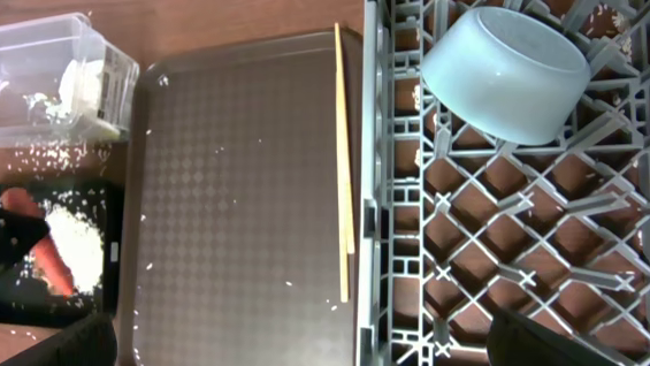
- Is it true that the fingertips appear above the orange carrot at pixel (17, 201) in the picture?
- no
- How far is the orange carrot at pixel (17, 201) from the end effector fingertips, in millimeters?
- about 440 millimeters
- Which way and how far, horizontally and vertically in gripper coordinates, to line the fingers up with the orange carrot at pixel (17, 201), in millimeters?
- left 311 millimeters, down 95 millimeters
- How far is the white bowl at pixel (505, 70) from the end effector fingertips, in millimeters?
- about 231 millimeters
